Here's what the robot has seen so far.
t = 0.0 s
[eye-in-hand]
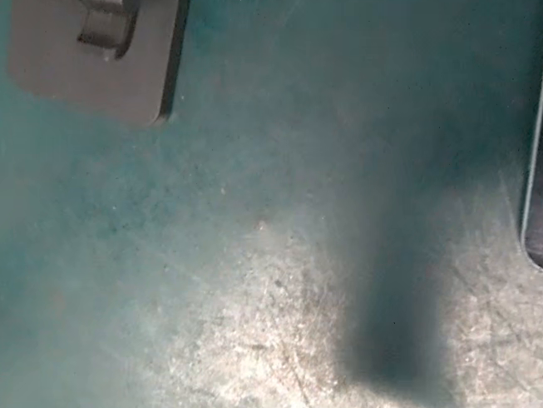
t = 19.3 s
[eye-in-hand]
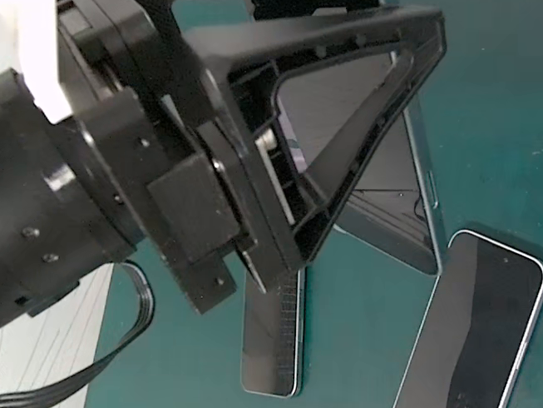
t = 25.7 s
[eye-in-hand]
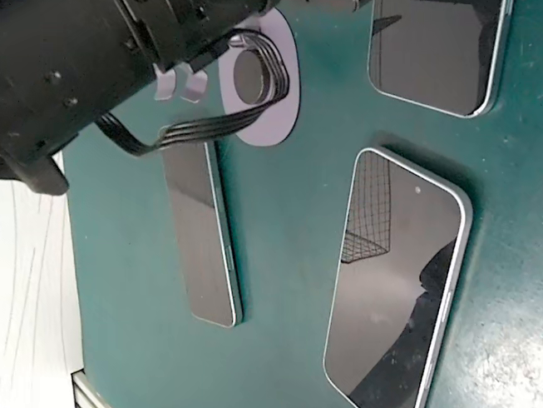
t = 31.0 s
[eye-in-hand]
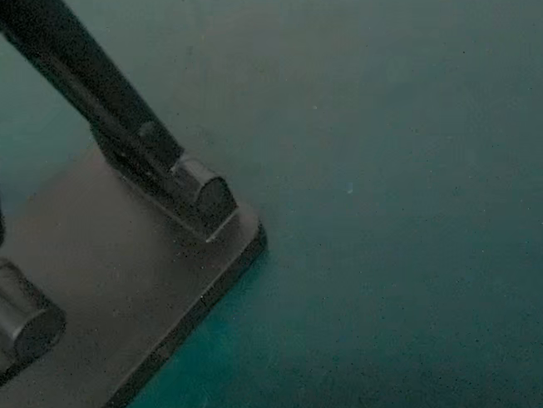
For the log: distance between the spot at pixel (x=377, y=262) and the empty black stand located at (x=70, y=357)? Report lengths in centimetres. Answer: 8.8
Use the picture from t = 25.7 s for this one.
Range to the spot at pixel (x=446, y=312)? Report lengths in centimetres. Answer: 27.1
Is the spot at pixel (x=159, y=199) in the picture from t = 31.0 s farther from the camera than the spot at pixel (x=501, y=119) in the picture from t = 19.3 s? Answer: no
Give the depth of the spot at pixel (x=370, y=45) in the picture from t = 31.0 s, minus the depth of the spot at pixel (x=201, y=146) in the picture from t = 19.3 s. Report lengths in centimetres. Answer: 7.1
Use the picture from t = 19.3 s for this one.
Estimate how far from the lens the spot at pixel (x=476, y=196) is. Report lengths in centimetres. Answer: 38.0
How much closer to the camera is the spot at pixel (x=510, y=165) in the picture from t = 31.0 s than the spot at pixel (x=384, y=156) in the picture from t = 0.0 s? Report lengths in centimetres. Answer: 3.5
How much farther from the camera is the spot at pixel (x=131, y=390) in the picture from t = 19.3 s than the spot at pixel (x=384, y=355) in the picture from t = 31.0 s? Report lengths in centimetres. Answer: 50.2
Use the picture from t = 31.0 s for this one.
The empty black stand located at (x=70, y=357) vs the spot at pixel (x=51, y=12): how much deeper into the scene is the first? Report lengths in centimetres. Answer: 4.8
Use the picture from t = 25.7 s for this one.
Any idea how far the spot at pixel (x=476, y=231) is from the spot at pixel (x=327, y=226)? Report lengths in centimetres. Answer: 10.2
